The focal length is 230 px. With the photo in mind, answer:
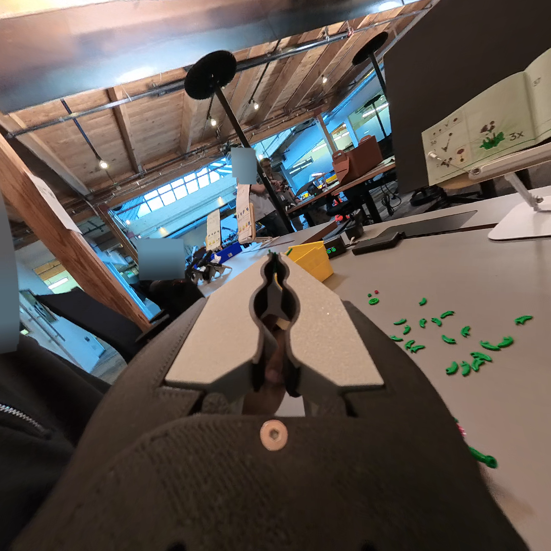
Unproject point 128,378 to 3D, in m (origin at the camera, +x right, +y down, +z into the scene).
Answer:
(-0.041, 0.029, 0.065)

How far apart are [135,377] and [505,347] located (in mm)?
345

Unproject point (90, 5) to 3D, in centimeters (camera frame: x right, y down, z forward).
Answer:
(-147.4, -215.9, 184.5)

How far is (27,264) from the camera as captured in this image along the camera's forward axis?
4865 mm

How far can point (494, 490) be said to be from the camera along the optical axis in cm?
16.7

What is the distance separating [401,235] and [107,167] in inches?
232.73

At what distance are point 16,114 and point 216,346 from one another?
4.586 metres

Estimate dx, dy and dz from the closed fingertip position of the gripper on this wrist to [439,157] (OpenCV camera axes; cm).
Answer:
(29.4, -19.7, 26.3)

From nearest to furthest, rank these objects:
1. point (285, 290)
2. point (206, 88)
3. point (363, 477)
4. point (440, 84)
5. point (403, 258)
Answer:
1. point (363, 477)
2. point (285, 290)
3. point (440, 84)
4. point (403, 258)
5. point (206, 88)

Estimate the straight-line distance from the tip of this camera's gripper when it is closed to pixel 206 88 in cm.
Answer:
215.5

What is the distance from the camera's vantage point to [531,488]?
15.9 cm

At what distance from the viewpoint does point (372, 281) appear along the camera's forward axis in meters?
0.529

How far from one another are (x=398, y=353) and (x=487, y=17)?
1.803 feet

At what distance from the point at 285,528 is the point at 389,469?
22 millimetres

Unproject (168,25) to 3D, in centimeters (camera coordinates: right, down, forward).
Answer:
(-98.5, -230.1, 212.4)

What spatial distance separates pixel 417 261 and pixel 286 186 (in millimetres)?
3122

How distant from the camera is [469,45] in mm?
358

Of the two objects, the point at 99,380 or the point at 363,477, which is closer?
the point at 363,477

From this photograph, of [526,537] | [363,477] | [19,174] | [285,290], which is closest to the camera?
[363,477]

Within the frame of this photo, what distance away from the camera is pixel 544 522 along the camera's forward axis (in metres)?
0.145

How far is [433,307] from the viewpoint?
357 millimetres

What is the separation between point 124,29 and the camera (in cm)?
197.0

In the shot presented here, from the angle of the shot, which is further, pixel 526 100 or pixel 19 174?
pixel 19 174

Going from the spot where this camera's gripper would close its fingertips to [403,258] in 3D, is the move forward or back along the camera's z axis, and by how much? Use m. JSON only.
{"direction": "forward", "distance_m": 0.397}

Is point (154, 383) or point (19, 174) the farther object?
point (19, 174)

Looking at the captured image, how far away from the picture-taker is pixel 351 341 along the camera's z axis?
0.252 ft

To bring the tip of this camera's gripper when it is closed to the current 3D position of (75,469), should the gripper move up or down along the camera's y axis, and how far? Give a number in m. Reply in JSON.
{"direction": "down", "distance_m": 0.055}
